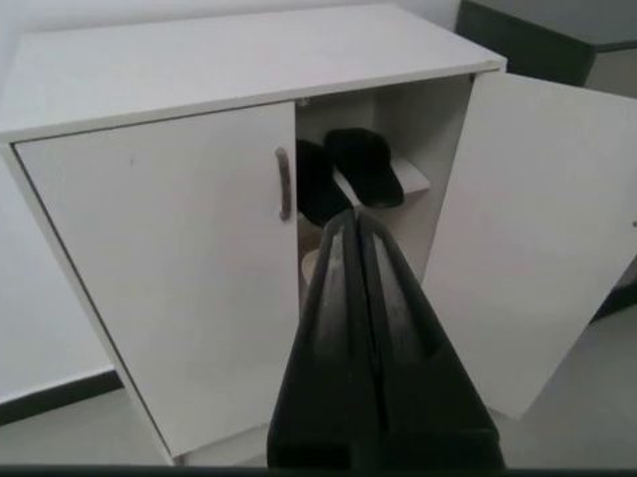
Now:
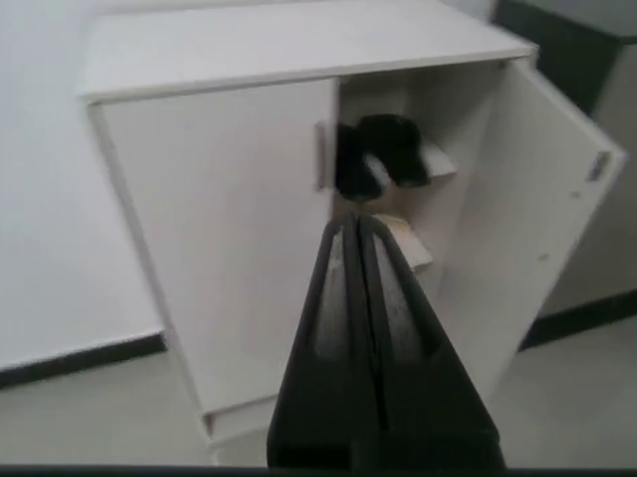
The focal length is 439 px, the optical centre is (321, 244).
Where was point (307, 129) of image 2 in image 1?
[268, 156]
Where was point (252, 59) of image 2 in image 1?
[199, 83]
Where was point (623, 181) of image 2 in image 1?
hidden
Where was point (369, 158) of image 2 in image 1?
[337, 178]
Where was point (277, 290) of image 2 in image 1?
[245, 324]
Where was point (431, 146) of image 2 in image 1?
[402, 162]
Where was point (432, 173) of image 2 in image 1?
[405, 190]
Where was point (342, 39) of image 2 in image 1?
[301, 56]
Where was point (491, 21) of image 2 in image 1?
[457, 32]
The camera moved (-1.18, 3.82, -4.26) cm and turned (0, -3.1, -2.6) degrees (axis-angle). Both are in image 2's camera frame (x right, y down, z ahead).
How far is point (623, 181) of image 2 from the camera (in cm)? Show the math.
In image 1: hidden, so can't triangulate
Estimated depth ≈ 74.9 cm
